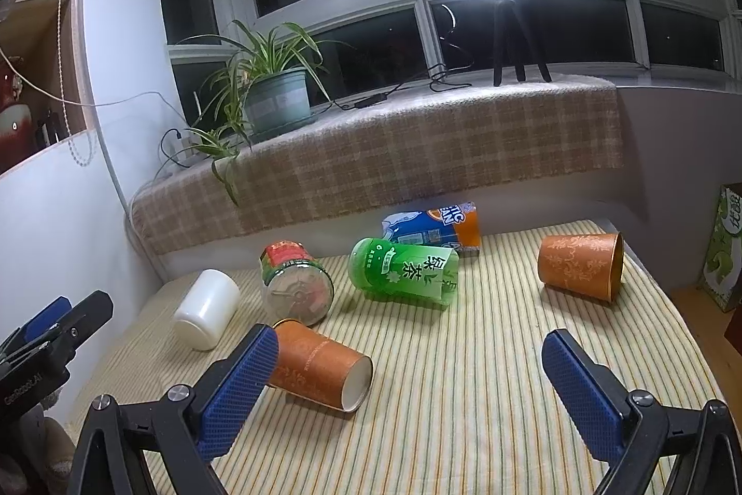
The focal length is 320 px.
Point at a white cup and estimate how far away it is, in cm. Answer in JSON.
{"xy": [207, 308], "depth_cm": 34.8}
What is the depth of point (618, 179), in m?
0.431
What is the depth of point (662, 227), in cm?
46.4
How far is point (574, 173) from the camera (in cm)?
43.1
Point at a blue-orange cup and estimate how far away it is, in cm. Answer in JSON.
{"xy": [436, 226], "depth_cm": 40.4}
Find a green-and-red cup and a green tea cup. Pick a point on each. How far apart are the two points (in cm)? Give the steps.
Green-and-red cup: at (296, 287), depth ≈ 33.6 cm
Green tea cup: at (405, 272), depth ≈ 34.1 cm
Gap across the image ≈ 12.1 cm
Depth gap = 34.1 - 33.6 = 0.5 cm
Straight-line distance = √(gap across the image² + depth gap²) = √(12.1² + 0.5²) = 12.1 cm
